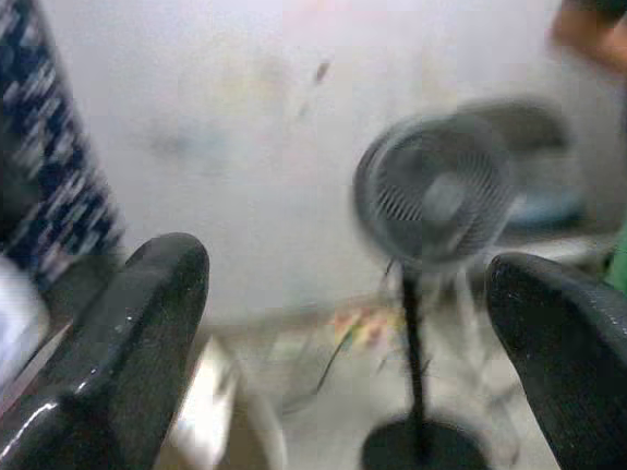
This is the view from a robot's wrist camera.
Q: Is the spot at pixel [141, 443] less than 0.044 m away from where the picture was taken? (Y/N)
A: N
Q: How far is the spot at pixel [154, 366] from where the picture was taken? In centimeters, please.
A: approx. 7.0 cm
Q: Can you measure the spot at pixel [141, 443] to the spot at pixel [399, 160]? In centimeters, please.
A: approx. 64.0 cm
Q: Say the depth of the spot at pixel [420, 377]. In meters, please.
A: approx. 0.903 m
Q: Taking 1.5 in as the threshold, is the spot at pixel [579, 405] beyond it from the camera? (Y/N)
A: Y
